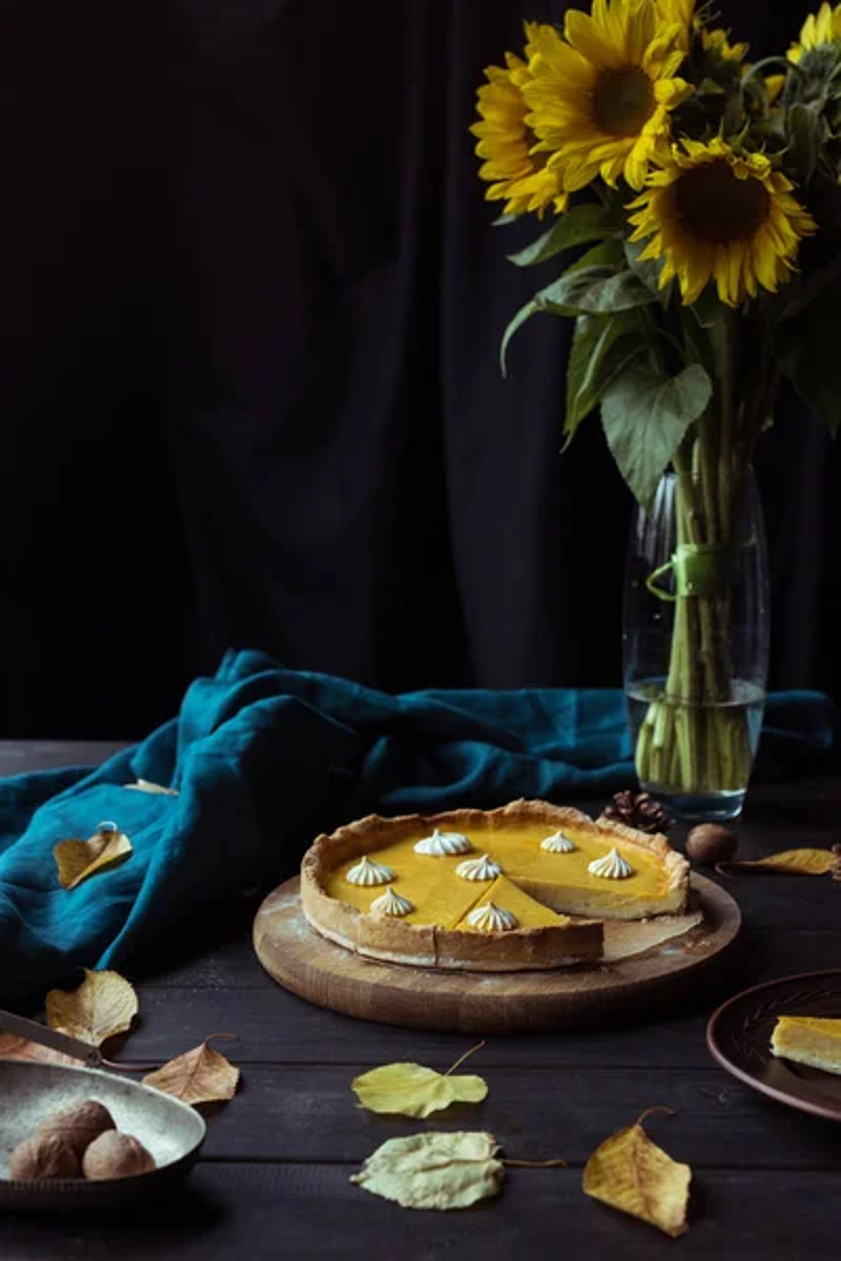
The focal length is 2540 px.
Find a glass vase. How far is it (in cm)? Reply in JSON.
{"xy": [694, 650], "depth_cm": 190.1}
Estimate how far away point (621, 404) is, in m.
1.841
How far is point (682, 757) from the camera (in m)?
1.916
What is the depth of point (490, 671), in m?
2.554
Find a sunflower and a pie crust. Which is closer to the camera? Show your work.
Sunflower: pixel (514, 139), depth ≈ 185.4 cm
Pie crust: pixel (486, 944), depth ≈ 154.8 cm
Comparison: 154.8 < 185.4
Answer: pie crust
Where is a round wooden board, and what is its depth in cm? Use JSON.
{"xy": [493, 988], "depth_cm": 152.1}
